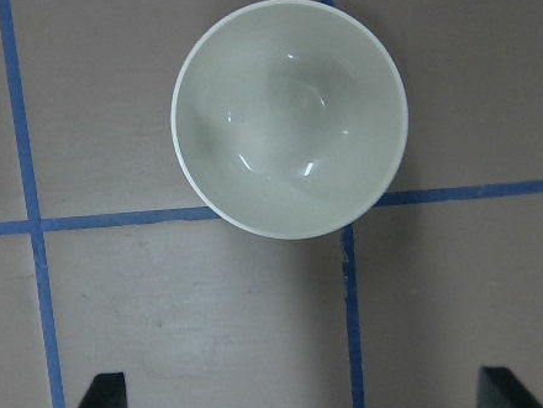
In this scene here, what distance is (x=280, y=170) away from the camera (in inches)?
17.39

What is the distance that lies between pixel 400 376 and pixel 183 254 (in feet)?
0.65

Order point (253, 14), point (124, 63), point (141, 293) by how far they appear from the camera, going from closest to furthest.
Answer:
1. point (253, 14)
2. point (124, 63)
3. point (141, 293)

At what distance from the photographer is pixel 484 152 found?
0.44 meters

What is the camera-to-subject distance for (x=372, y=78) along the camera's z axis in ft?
1.29

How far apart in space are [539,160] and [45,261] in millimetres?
390

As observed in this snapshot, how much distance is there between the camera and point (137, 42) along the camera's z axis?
16.57 inches

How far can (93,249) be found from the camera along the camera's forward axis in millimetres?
447

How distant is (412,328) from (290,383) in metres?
0.11

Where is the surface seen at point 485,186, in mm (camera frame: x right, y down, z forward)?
(163, -14, 443)

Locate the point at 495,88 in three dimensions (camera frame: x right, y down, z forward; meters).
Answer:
(0.168, -0.087, 0.430)

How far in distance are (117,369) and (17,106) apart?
22.0 centimetres

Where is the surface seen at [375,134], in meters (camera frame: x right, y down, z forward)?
(0.073, -0.049, 0.401)

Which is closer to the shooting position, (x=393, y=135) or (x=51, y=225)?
(x=393, y=135)

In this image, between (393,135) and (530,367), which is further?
(530,367)

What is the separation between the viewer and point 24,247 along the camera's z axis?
1.461 ft

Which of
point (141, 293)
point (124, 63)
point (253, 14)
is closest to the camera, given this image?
point (253, 14)

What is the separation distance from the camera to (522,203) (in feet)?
1.46

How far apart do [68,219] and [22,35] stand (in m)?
0.14

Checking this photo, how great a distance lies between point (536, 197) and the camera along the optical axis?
444mm

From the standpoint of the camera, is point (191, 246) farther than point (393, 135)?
Yes

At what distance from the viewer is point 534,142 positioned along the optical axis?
0.44 meters
